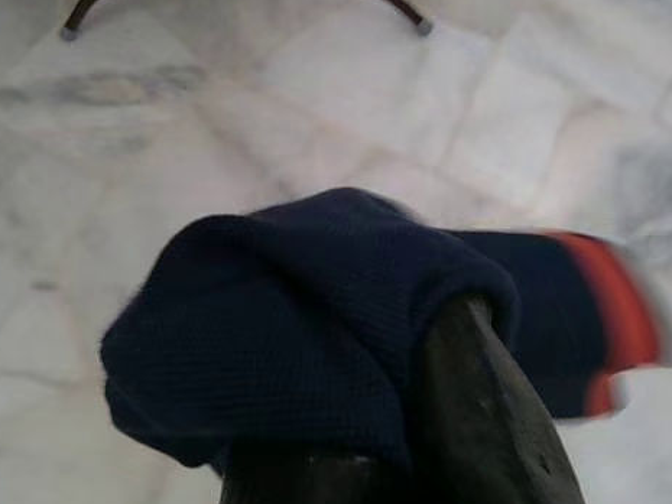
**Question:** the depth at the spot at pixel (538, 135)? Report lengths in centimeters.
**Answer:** Roughly 88 centimeters from the viewpoint.

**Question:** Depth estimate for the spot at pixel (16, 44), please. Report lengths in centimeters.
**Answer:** Maybe 97 centimeters.

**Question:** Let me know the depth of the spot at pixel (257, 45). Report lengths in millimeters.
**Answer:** It's about 954 millimeters away.

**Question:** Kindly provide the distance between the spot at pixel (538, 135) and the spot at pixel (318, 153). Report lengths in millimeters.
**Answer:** 334 millimeters or so.

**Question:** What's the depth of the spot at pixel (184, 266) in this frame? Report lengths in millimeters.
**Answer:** It's about 75 millimeters away.

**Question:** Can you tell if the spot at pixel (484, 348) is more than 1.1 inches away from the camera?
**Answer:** yes

